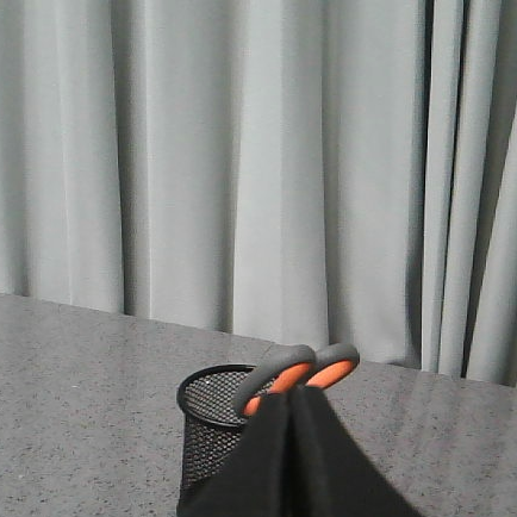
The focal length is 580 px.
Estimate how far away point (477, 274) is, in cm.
71.0
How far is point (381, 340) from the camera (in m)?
0.752
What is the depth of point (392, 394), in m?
0.639
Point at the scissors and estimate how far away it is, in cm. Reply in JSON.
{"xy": [287, 366], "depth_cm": 32.9}
